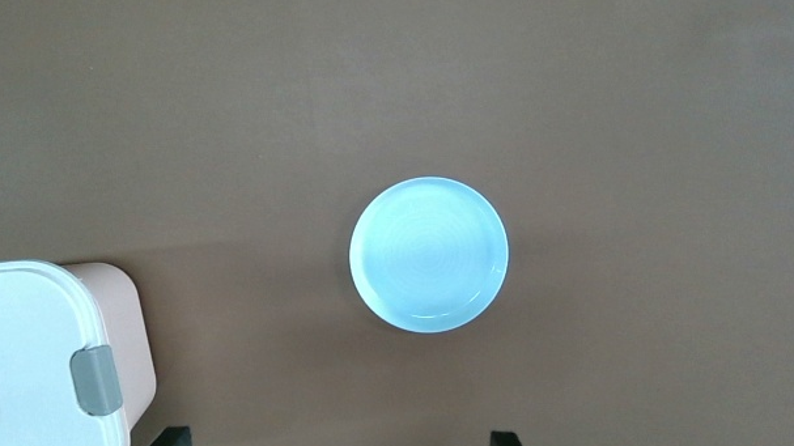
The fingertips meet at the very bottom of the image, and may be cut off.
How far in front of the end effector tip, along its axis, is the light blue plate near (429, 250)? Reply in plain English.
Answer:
43.7 centimeters from the fingertips.
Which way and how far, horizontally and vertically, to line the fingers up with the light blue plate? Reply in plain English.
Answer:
Adjust 7.5 centimeters right and 1.9 centimeters up.
